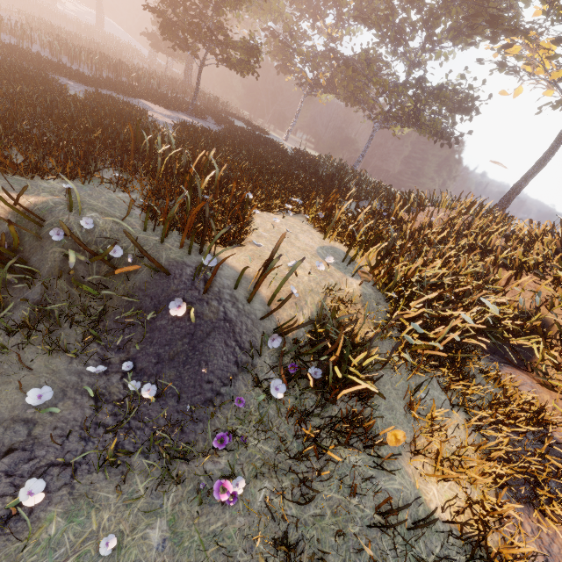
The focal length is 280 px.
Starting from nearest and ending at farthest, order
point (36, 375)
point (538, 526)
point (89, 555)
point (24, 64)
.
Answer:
point (89, 555) → point (36, 375) → point (538, 526) → point (24, 64)

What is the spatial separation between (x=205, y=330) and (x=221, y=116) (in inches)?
999

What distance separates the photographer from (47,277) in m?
4.35

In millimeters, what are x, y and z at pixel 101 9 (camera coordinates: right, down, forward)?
(-30535, -46213, 47781)

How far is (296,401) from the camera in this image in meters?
4.21

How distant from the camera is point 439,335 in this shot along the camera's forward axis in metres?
6.29

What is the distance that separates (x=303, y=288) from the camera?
231 inches

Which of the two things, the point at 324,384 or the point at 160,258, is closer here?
the point at 324,384

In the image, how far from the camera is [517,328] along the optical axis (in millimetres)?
8508

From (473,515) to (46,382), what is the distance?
573 cm

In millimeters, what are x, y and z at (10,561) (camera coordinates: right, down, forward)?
(-2252, 2340, 2344)

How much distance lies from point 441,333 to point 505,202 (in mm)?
28941

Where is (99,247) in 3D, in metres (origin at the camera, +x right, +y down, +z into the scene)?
(-3.16, -0.59, 4.90)

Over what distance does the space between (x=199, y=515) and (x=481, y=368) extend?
711cm

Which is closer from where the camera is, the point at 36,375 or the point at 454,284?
the point at 36,375

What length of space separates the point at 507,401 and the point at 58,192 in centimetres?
987

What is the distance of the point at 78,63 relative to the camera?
20.1 m

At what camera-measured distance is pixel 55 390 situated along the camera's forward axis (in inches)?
139

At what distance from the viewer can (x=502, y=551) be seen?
3422 mm

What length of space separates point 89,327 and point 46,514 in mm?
2486

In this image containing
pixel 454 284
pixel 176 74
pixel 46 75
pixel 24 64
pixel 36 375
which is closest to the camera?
pixel 36 375

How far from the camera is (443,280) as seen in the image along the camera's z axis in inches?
304

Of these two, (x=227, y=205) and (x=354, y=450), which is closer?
(x=354, y=450)
